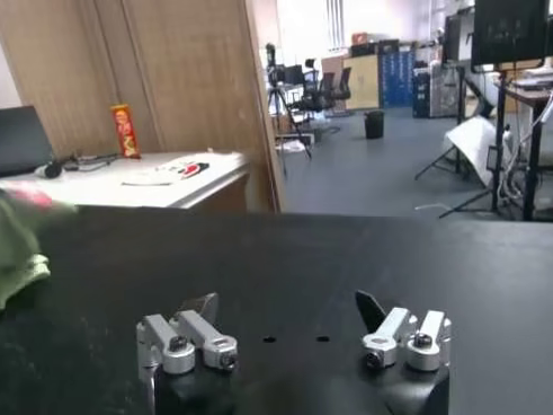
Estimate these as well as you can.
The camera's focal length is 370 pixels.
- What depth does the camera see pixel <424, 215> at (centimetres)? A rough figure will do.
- 253 centimetres
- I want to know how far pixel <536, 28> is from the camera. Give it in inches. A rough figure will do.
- 68 inches
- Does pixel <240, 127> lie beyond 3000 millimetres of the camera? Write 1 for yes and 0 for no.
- 0
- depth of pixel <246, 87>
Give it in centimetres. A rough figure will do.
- 148 centimetres
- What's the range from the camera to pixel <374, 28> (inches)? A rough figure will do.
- 262 inches
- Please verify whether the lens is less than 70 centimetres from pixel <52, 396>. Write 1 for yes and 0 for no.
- 1
